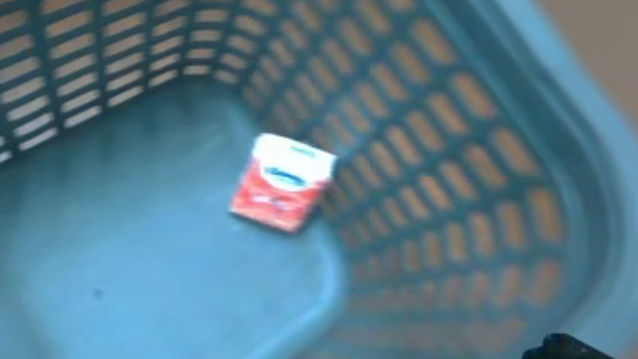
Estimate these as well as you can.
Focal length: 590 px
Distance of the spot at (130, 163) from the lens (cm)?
around 44.3 centimetres
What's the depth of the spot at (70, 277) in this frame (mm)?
around 406 millimetres
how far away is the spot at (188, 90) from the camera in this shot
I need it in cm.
around 47.2 centimetres
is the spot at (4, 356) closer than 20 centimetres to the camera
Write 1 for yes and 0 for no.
0
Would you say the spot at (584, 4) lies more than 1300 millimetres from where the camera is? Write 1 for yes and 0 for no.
0
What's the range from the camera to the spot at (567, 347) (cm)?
around 9.5 centimetres
